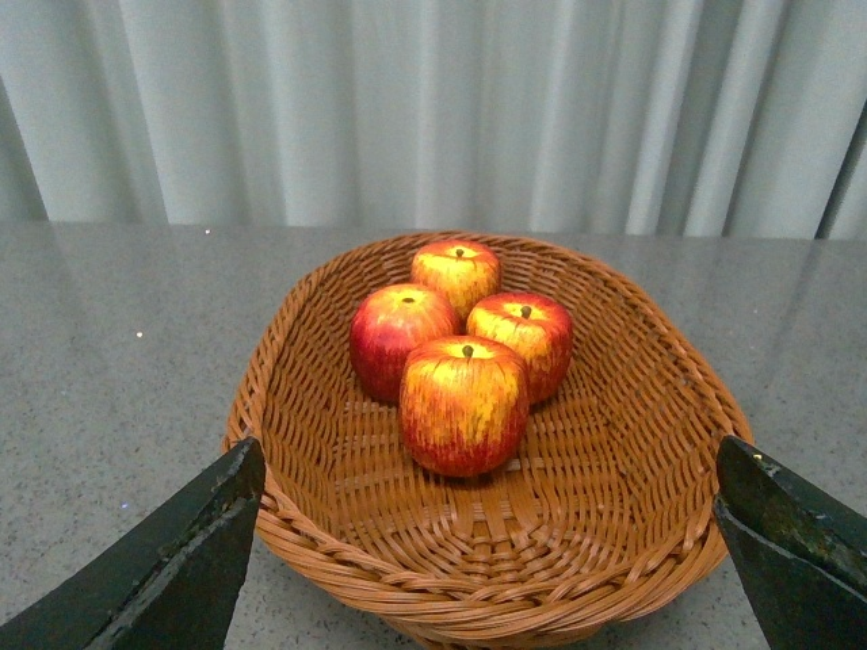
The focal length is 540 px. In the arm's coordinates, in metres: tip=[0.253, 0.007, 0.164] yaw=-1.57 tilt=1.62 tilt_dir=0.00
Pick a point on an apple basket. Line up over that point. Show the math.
Apple basket: at (552, 547)
Going straight down, the gripper lands: below the picture
Offset right in the picture ≈ 0.049 m
Offset up in the picture ≈ 0.093 m
Picture right, in the arm's axes = (cos(yaw), sin(yaw)) = (cos(-1.57), sin(-1.57)) = (0.001, -1.000)
Picture up, in the arm's axes = (-sin(yaw), cos(yaw)) = (1.000, 0.001)
Move = offset right · picture right + offset up · picture up = 0.049 · (0.001, -1.000) + 0.093 · (1.000, 0.001) = (0.093, -0.049) m
New position = tip + move = (0.253, 0.007) + (0.093, -0.049) = (0.346, -0.042) m
Length of the move = √(0.093² + (-0.049)²) = 0.105 m
Already lined up (within 0.02 m)? 0.105 ≥ 0.02, so no
